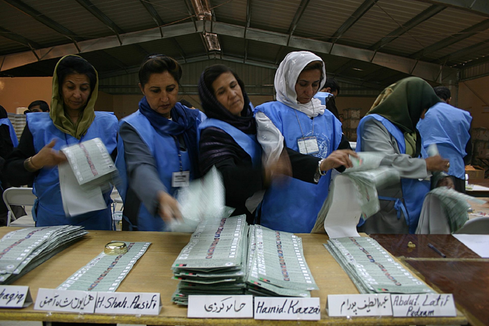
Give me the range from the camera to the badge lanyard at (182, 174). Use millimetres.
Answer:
Approx. 1917 millimetres
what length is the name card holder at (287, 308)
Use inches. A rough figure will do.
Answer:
Approx. 8 inches
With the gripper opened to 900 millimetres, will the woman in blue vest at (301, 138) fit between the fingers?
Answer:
Yes
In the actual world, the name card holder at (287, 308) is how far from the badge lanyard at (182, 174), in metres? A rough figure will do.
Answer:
Approx. 0.81 metres
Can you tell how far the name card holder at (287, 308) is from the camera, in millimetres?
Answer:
Approx. 1309 millimetres
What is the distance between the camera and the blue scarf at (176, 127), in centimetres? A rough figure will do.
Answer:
Approx. 196 centimetres
